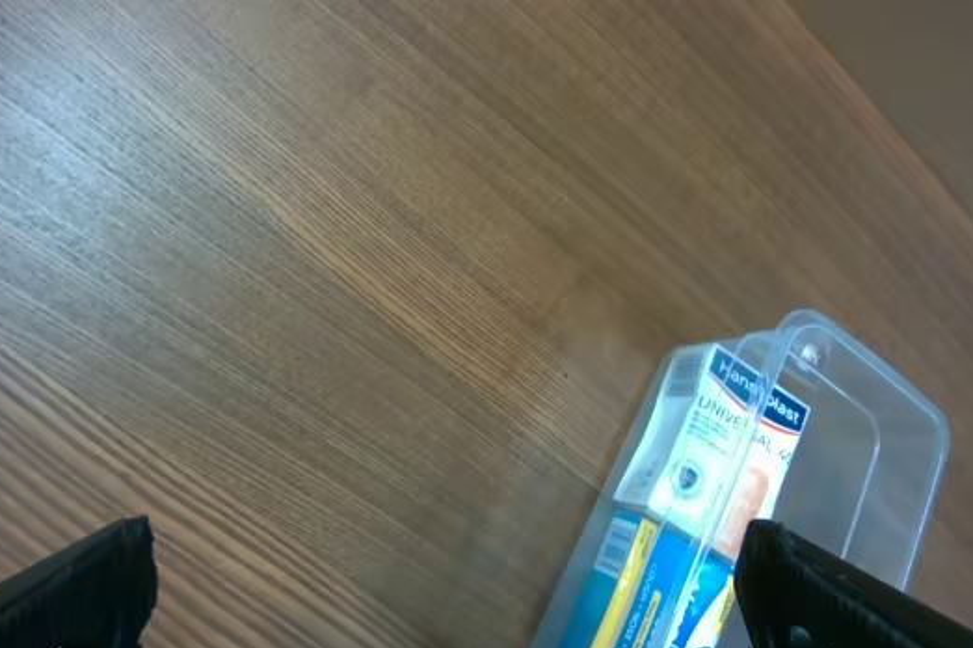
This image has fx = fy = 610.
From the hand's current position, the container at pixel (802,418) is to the right.
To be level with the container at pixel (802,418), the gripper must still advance 23.0 centimeters.
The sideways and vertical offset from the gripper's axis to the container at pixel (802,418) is 21.0 centimeters to the right and 12.9 centimeters down.
